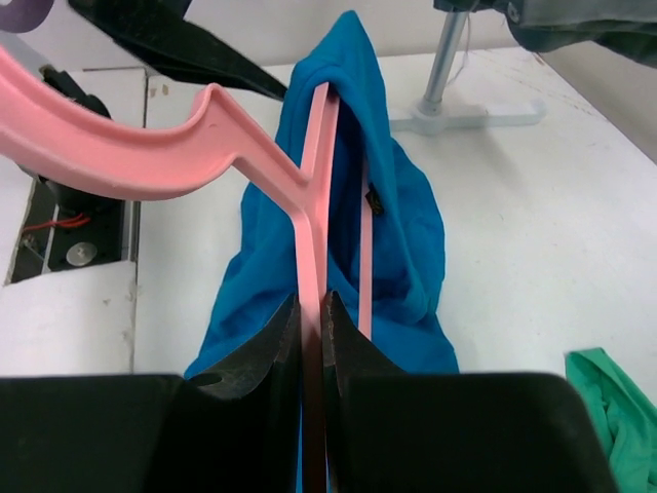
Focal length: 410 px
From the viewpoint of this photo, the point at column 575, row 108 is 644 mm away.
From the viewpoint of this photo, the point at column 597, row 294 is 431 mm away.
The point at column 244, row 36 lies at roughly 654 mm from the camera.
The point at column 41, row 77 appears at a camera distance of 358 mm.
